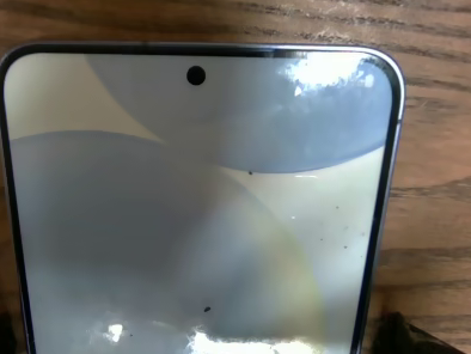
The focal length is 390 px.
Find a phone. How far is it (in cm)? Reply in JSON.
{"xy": [200, 153], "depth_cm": 7.4}
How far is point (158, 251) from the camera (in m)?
0.08
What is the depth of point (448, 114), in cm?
7.9
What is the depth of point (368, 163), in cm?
7.3
